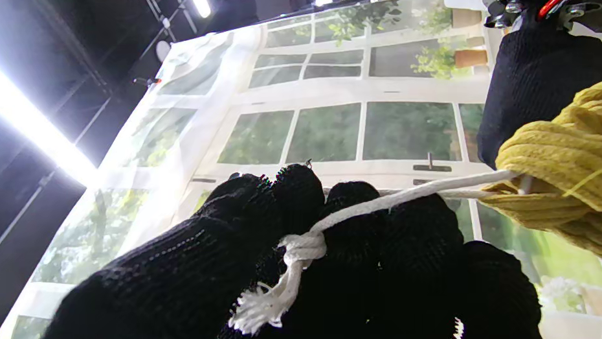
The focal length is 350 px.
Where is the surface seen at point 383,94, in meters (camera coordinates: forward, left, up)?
(0.825, -0.188, 0.170)

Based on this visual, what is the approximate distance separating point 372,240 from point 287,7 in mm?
3463

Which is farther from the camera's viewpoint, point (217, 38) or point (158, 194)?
point (217, 38)

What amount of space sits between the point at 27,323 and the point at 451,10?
1.205 meters

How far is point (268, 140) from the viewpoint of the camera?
784 millimetres

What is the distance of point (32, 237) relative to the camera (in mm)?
1539

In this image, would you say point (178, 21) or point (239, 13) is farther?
point (239, 13)

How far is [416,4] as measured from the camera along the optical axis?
3.354 ft

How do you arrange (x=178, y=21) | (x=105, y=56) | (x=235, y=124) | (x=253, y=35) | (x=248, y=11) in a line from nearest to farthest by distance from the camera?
(x=235, y=124)
(x=253, y=35)
(x=105, y=56)
(x=178, y=21)
(x=248, y=11)

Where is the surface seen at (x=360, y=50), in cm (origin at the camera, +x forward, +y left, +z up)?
(96.3, -15.7, 31.3)

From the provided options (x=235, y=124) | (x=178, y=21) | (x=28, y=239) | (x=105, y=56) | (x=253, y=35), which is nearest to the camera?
(x=235, y=124)

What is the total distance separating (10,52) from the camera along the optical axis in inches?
65.84

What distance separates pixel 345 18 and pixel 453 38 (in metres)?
0.309

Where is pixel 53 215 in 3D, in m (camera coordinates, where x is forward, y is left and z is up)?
(1.615, 1.160, -0.216)

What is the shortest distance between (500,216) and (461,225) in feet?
0.210

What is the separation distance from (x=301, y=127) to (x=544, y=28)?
1.900 feet

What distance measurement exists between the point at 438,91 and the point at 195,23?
239.5 centimetres

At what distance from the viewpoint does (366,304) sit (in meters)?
0.103

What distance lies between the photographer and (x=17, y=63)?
1691 millimetres

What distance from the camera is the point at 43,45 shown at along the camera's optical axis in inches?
71.06

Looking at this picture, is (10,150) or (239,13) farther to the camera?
(239,13)

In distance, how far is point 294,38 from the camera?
3.463ft

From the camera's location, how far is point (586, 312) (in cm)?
47.2
